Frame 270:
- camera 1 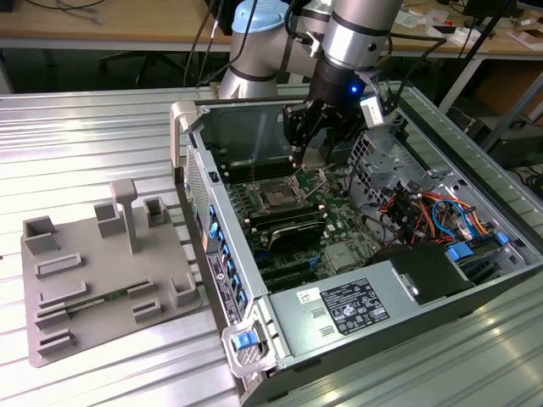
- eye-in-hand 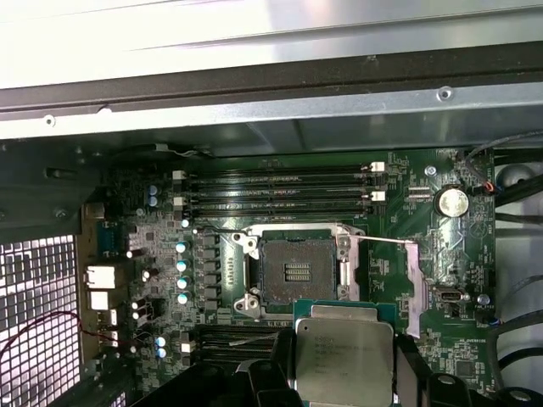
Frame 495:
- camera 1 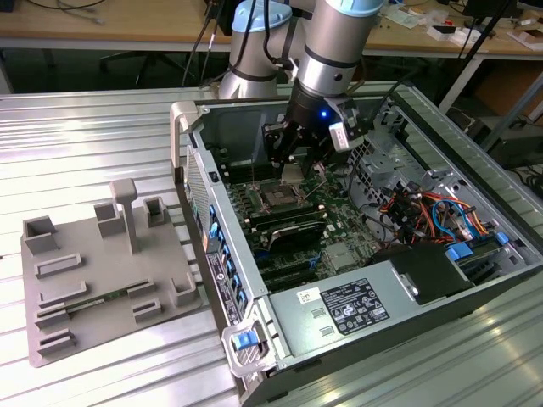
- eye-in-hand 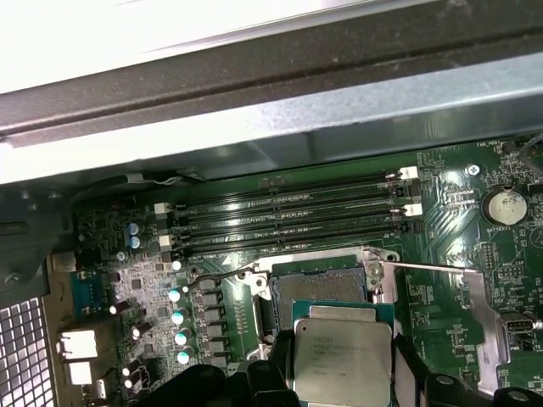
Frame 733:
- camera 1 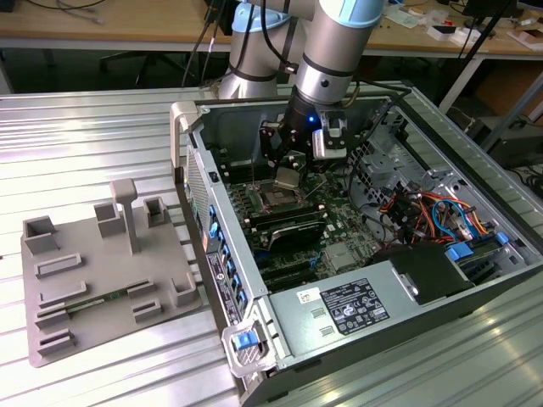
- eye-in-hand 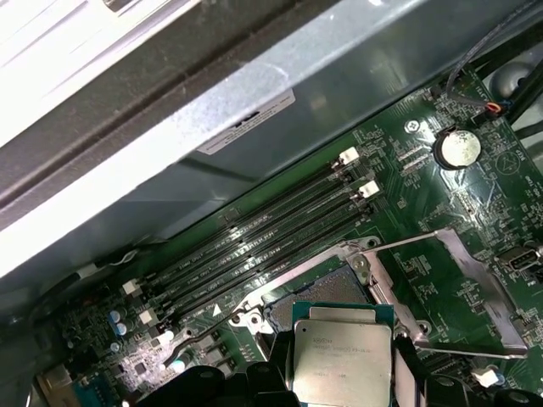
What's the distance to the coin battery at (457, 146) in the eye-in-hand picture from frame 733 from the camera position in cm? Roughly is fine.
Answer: 18
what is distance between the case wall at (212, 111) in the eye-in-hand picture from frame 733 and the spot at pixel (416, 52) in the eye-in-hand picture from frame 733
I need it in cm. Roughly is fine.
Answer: 10
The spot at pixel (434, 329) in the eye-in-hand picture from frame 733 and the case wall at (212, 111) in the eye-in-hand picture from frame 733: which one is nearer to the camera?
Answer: case wall at (212, 111) in the eye-in-hand picture from frame 733
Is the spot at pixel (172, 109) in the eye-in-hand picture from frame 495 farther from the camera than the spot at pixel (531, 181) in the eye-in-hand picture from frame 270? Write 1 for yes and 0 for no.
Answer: 0
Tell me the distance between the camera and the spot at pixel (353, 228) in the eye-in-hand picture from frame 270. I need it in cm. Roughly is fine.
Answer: 25
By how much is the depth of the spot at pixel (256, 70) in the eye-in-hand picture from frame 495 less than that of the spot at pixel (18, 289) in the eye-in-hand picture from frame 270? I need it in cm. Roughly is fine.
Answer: 14
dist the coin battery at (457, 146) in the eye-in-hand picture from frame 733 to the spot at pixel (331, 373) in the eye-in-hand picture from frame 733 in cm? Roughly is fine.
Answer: 13
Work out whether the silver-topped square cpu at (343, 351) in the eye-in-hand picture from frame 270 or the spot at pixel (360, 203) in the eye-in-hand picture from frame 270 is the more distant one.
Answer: spot at pixel (360, 203) in the eye-in-hand picture from frame 270
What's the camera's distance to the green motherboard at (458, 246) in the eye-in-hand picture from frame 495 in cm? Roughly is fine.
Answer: 20
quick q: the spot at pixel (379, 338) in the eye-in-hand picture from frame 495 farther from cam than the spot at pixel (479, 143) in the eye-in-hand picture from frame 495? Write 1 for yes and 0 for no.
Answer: 0
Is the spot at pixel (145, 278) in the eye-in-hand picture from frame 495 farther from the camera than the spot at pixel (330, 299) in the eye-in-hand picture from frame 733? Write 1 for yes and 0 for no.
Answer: 1
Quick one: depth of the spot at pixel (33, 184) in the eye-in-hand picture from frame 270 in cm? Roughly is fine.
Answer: 19
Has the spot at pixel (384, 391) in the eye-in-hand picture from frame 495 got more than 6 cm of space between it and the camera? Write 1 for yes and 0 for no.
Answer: 1
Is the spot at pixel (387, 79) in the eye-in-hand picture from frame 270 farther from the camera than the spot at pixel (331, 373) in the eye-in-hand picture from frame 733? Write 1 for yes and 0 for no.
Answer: 0
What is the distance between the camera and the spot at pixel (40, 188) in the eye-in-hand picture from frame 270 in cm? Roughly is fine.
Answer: 19
